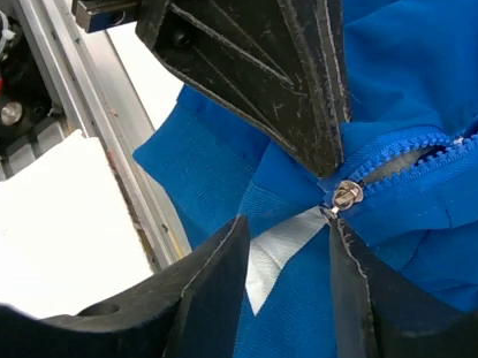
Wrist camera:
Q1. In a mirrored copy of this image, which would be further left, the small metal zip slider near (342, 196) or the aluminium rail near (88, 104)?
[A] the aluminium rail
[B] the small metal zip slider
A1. [B] the small metal zip slider

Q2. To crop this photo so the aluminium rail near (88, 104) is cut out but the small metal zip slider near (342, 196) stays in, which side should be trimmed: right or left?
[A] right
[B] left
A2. [B] left

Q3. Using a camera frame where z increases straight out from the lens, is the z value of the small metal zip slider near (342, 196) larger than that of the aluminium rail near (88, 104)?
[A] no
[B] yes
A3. [A] no

